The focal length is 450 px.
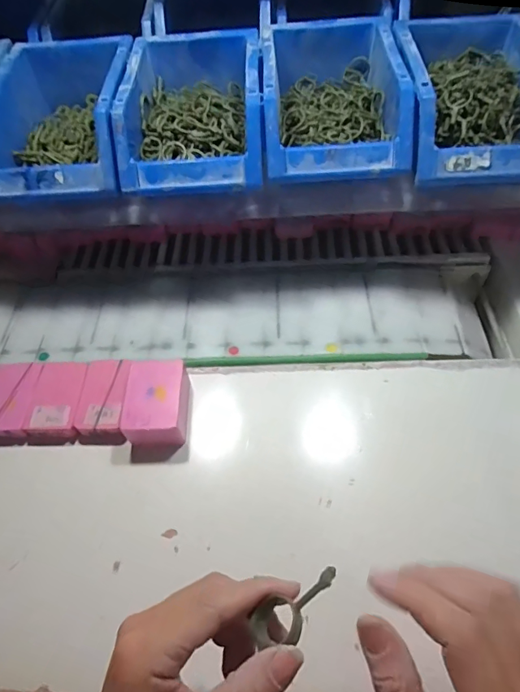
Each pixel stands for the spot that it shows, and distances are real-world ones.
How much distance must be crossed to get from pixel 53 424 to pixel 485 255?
48.4 cm

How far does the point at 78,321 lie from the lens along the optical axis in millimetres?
474

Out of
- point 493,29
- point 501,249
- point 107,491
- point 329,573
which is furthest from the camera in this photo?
point 501,249

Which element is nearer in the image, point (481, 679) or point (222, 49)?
point (481, 679)

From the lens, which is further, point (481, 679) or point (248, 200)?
point (248, 200)

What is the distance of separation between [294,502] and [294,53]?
2.321 ft

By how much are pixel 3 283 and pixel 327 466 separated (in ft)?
1.970

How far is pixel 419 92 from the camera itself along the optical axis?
362 millimetres

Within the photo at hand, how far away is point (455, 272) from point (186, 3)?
43.3cm

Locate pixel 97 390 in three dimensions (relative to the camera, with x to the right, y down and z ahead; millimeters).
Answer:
(-150, 41, 413)

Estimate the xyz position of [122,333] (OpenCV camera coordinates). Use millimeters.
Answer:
(-141, -12, 460)

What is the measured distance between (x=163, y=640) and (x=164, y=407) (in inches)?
7.65

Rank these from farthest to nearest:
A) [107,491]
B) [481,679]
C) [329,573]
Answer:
[107,491] → [329,573] → [481,679]

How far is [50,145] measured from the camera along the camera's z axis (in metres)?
0.441

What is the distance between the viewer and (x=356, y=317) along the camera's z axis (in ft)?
1.488

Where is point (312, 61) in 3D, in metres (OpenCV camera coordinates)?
(0.054, -0.292, 0.459)

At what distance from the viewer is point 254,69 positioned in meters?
0.393

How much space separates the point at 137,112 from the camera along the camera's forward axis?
1.305ft

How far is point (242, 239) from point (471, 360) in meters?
0.290

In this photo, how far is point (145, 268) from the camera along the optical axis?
21.03 inches

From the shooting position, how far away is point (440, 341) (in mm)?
437

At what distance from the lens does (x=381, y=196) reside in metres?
0.416

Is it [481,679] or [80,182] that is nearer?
[481,679]
